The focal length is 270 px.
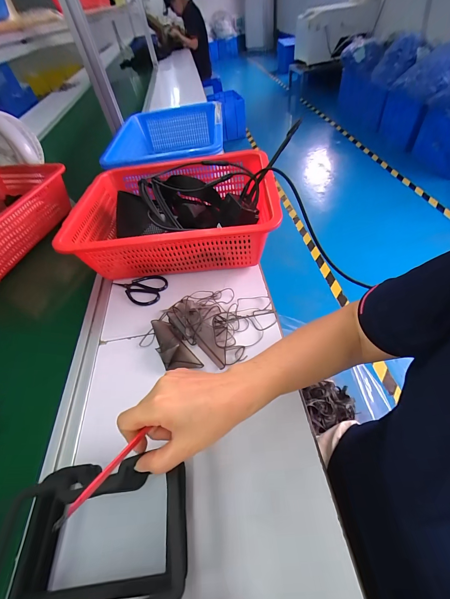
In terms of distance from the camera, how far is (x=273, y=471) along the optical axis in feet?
1.047

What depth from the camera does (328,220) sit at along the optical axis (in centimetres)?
176.7

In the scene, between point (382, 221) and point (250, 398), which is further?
point (382, 221)

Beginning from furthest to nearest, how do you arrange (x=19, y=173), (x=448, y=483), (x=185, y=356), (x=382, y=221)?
(x=382, y=221) > (x=19, y=173) > (x=185, y=356) > (x=448, y=483)

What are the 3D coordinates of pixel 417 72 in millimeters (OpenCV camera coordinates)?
(1386, -1637, 1912)

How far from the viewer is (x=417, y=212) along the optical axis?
1709mm

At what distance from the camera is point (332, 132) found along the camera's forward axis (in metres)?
2.340

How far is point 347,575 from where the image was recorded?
261 mm

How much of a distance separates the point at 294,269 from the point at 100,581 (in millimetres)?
1412

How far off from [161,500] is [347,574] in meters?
0.202

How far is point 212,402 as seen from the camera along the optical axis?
0.239 metres

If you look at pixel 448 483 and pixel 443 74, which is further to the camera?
pixel 443 74

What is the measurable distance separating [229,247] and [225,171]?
9.46 inches

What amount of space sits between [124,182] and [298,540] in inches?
27.81

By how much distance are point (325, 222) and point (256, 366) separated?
1.699 metres

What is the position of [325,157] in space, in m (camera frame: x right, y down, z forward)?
(0.814, -1.157, 2.152)

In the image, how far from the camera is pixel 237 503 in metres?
0.300

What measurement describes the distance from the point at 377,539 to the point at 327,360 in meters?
0.181

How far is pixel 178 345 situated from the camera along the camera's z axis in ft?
1.345

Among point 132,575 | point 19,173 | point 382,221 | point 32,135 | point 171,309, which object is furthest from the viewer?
point 382,221

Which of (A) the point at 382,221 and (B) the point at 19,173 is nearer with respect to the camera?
(B) the point at 19,173

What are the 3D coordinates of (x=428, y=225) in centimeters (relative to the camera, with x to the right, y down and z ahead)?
(124.2, -45.2, 161.8)

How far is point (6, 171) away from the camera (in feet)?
2.433
